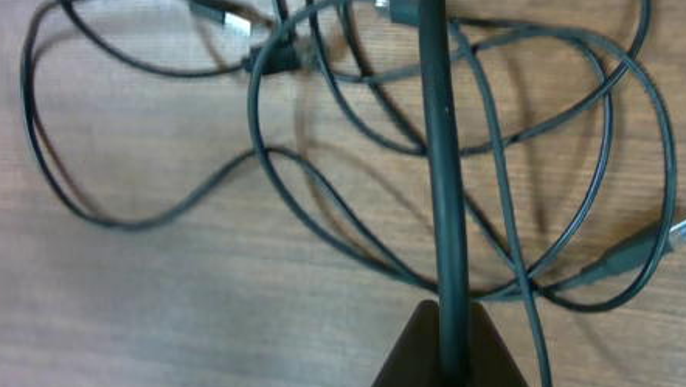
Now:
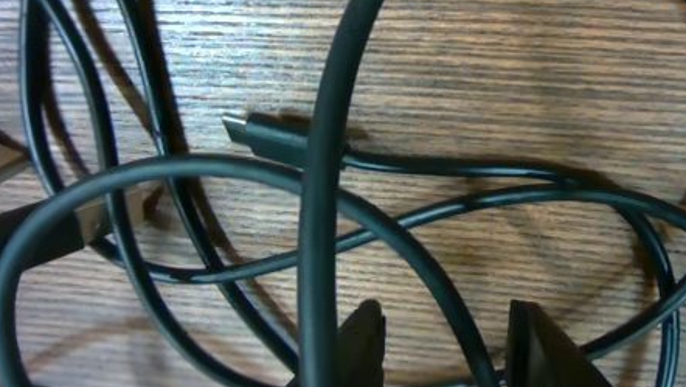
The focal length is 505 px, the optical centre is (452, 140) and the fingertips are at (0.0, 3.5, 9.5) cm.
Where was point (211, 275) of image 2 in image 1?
[366, 77]
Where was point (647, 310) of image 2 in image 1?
[593, 90]
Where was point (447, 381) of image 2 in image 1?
[487, 143]
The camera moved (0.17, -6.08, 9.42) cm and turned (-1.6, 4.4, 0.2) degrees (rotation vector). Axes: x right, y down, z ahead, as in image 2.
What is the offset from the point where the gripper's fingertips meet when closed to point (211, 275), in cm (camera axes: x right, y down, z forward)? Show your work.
In image 1: (366, 77)
Lens distortion: small
Without the rotation = (366, 77) rotated by (1.6, -4.4, -0.2) degrees = (325, 62)
Disparity in y = 62 − 275 = -213 px
Pixels from centre = 62 − 140 = -78 px
Depth = (focal length × move down − pixels from centre × move ahead) ÷ disparity = (505 × (-6.08) − (-78) × 9.42) ÷ (-213) = (-3070.4 − (-734.76)) ÷ (-213) = -2335.64 ÷ (-213) = 11.0 cm
Right of the camera = (x − centre x) × depth ÷ focal length = (211 − 452) × 11.0 ÷ 505 = -5.2 cm
Down from the camera = (y − centre y) × depth ÷ focal length = (275 − 140) × 11.0 ÷ 505 = 2.9 cm
Offset = (right, down, depth) − fingertips = (-5.2, 2.9, 11.0) − (0.0, 3.5, 9.5) = (-5.2, -0.6, 1.5) cm
Is that point where the fingertips would close? no
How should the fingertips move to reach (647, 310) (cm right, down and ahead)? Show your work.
In image 1: (593, 90)
Lens distortion: small
Without the rotation = (593, 90) rotated by (1.6, -4.4, -0.2) degrees = (552, 76)
Disparity in y = 76 − 310 = -234 px
Pixels from centre = 76 − 140 = -64 px
Depth = (focal length × move down − pixels from centre × move ahead) ÷ disparity = (505 × (-6.08) − (-64) × 9.42) ÷ (-234) = (-3070.4 − (-602.88)) ÷ (-234) = -2467.52 ÷ (-234) = 10.5 cm
Right of the camera = (x − centre x) × depth ÷ focal length = (647 − 452) × 10.5 ÷ 505 = 4.1 cm
Down from the camera = (y − centre y) × depth ÷ focal length = (310 − 140) × 10.5 ÷ 505 = 3.5 cm
Offset = (right, down, depth) − fingertips = (4.1, 3.5, 10.5) − (0.0, 3.5, 9.5) = (4.1, 0.0, 1.0) cm
Is that point where the fingertips would close? maybe
